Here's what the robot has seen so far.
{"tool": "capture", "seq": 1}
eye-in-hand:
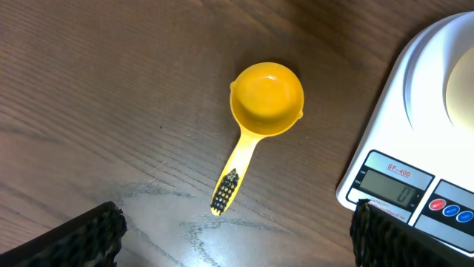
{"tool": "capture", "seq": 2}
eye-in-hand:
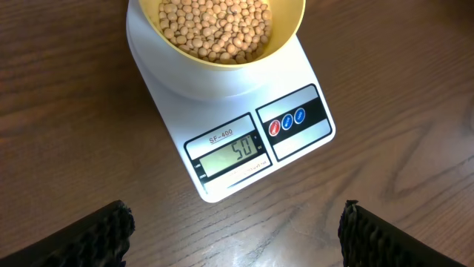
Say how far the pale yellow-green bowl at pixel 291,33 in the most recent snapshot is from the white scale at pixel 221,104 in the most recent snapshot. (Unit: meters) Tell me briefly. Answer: 0.084 m
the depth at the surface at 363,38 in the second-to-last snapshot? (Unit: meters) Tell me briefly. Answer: 0.244 m from the camera.
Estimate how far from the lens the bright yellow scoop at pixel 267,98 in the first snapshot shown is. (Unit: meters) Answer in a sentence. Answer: Its depth is about 0.236 m.
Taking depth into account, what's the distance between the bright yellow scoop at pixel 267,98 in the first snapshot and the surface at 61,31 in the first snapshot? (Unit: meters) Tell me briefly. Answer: About 0.218 m.
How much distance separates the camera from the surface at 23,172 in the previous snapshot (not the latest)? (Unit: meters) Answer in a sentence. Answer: That's 0.243 m.
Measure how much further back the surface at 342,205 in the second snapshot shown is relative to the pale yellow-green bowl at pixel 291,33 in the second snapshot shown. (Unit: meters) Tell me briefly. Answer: Approximately 0.085 m.
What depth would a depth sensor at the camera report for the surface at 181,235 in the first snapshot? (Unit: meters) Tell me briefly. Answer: Roughly 0.247 m.
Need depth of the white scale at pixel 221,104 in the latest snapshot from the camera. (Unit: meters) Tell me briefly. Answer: Looks like 0.220 m.
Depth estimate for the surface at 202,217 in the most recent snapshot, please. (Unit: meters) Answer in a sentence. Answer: Its depth is about 0.231 m.
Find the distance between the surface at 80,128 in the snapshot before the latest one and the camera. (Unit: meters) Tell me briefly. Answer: 0.243 m, roughly.
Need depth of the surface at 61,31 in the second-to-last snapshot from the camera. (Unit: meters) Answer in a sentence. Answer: It's roughly 0.240 m from the lens.
